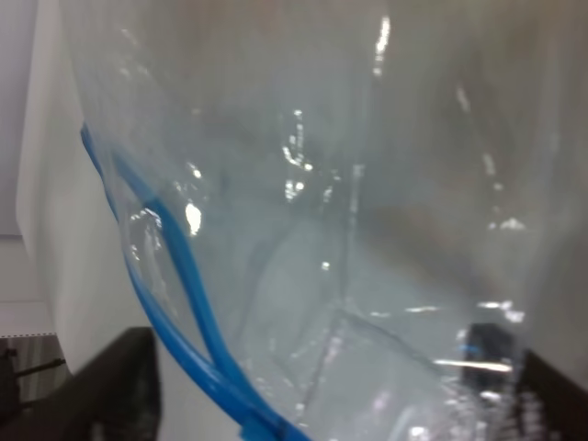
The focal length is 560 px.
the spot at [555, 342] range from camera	12.1 centimetres
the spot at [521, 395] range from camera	9.3 centimetres
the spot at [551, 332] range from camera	12.2 centimetres
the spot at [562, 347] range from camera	12.0 centimetres
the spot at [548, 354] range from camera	12.2 centimetres
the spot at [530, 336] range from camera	12.6 centimetres
